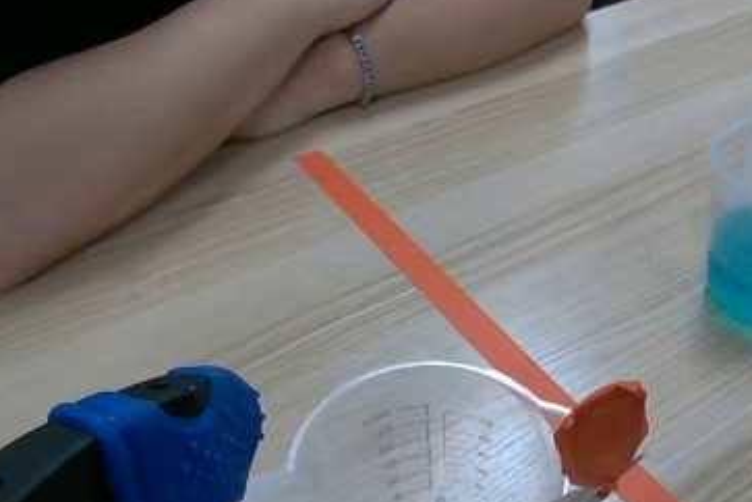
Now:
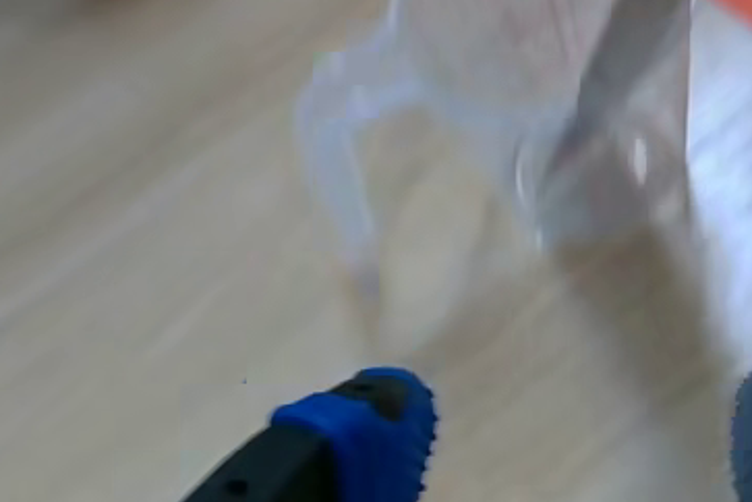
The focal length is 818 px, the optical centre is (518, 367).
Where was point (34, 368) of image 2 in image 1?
out of view
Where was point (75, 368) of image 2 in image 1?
out of view
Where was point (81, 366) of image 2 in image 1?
out of view
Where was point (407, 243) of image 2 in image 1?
out of view
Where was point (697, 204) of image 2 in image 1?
out of view
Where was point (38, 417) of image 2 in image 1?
out of view
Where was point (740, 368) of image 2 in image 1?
out of view
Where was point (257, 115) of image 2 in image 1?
hidden
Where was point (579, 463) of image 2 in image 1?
out of view
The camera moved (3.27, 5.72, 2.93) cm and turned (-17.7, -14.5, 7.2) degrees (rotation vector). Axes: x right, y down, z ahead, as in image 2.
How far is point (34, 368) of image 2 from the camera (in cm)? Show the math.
In image 1: out of view, so can't triangulate
Depth ≈ 34.4 cm
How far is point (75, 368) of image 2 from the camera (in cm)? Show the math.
In image 1: out of view, so can't triangulate
Depth ≈ 33.8 cm
